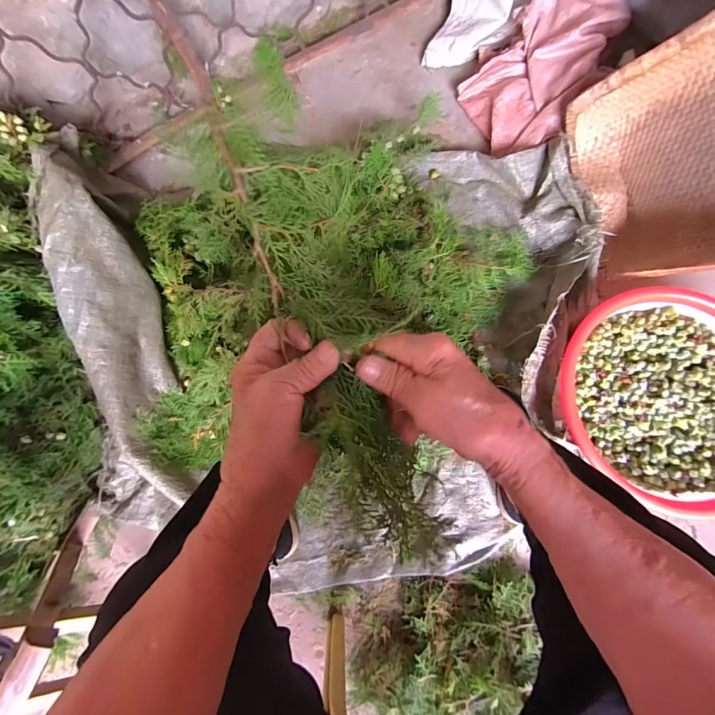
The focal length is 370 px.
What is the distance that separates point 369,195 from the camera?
28.84 inches

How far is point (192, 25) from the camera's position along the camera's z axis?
2.429ft

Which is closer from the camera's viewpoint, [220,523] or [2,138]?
[220,523]

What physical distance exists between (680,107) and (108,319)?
1085 mm

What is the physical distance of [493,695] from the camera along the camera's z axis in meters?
0.574

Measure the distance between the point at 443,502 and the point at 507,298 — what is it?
41.0cm

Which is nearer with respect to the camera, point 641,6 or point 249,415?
point 249,415

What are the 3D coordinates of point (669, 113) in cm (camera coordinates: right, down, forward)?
(58.4, -45.7, 66.1)

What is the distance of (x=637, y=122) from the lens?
70.1 cm

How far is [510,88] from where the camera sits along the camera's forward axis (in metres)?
0.768

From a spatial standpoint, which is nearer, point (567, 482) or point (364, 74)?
point (567, 482)

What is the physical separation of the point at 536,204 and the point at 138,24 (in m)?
0.861

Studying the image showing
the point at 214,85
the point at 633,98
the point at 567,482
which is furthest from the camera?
the point at 214,85

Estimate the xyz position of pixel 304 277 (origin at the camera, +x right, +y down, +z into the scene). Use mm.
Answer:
(-40, -62, 285)

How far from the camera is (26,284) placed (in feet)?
2.065

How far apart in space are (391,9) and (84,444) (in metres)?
1.115

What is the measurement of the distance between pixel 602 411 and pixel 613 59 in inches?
31.63

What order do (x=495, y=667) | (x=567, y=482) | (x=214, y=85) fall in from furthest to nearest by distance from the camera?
(x=214, y=85) → (x=495, y=667) → (x=567, y=482)

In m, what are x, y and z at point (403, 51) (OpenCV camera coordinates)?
(0.111, -0.722, 0.850)

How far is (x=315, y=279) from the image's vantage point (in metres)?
0.290

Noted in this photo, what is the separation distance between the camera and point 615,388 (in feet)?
2.057

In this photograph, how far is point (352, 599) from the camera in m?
0.667

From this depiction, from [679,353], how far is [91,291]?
1004 millimetres
